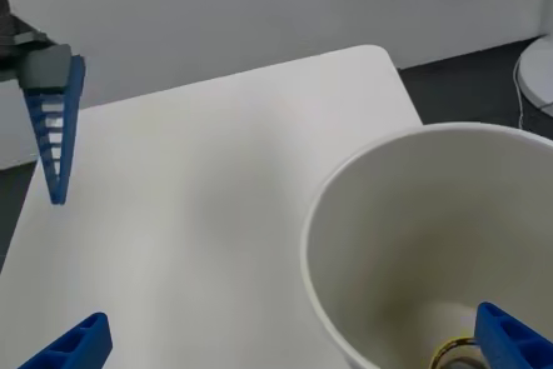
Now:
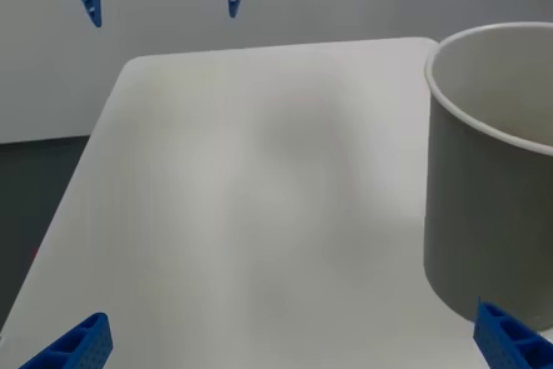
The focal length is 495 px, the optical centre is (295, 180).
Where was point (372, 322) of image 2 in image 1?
out of view
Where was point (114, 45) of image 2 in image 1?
hidden
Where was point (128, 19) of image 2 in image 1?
[74, 33]
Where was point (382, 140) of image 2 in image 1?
hidden
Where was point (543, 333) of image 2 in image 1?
out of view
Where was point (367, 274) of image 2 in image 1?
out of view
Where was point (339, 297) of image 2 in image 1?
out of view
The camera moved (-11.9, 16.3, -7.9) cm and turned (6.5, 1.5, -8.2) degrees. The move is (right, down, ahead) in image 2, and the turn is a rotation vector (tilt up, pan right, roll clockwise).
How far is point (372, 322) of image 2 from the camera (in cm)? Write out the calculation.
In image 1: out of view, so can't triangulate
Estimated depth ≈ 48.2 cm
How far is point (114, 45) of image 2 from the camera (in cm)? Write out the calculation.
In image 1: hidden, so can't triangulate
Estimated depth ≈ 177.7 cm
